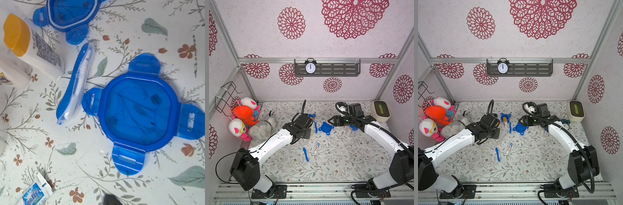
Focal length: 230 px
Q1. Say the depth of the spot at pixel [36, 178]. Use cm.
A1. 30.3 centimetres.

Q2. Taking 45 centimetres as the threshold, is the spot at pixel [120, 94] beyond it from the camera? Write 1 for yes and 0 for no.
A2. 0

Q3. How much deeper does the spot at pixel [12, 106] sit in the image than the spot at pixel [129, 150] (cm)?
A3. 5.2 centimetres.

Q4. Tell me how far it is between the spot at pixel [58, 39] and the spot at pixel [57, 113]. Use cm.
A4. 10.8 centimetres.

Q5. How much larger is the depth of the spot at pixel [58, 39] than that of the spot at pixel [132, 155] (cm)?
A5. 5.4 centimetres.

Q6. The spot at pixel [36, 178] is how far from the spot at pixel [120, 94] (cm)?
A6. 14.9 centimetres.

